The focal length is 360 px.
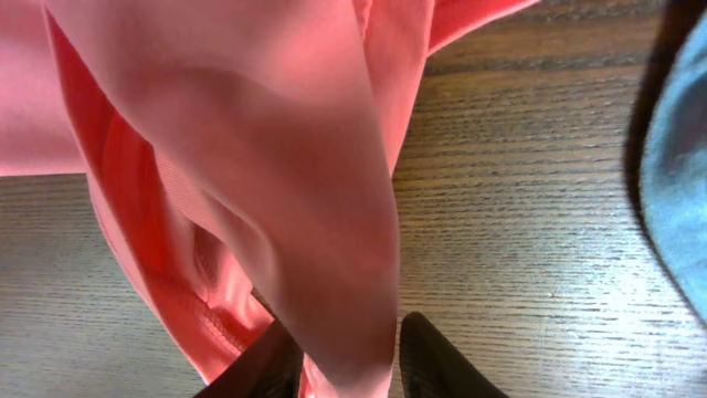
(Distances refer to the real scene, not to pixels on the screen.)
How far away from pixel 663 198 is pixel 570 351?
0.054m

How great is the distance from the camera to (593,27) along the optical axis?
0.264ft

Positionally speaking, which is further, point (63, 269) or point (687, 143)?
point (63, 269)

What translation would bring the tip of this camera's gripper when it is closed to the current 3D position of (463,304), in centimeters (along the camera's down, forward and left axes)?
(-0.1, 1.8, -3.6)

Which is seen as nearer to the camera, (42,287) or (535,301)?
(535,301)

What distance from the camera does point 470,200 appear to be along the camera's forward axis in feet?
0.332

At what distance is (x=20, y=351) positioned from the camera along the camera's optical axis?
18.3 centimetres

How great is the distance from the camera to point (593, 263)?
9.9 centimetres

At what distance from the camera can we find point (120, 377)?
171mm

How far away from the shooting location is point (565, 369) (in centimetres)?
11.3

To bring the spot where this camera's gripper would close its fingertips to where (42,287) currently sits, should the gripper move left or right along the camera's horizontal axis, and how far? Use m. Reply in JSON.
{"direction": "left", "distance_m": 0.139}

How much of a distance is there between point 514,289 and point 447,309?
21 millimetres

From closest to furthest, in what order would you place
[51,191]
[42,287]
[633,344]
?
[633,344], [51,191], [42,287]

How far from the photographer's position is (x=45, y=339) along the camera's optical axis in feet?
0.573

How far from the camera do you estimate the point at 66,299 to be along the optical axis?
0.524 feet

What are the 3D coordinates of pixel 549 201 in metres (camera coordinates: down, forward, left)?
(0.001, 0.096, -0.054)

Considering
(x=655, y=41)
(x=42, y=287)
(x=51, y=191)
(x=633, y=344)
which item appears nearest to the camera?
(x=655, y=41)

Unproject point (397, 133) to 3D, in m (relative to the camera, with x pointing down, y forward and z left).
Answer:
(-0.017, 0.095, -0.012)

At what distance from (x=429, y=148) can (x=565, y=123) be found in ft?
0.111

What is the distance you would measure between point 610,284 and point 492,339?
0.038 m

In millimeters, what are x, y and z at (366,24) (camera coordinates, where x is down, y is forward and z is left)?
(-42, 87, -4)

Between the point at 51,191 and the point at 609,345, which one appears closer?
the point at 609,345

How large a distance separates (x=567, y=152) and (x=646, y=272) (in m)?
0.041

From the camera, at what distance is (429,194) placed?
4.07 inches

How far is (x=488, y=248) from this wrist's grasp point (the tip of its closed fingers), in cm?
4.6

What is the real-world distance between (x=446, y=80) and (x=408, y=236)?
4.6 cm

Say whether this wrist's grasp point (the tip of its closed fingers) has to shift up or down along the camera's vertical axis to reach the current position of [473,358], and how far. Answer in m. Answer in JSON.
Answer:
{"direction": "down", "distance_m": 0.019}
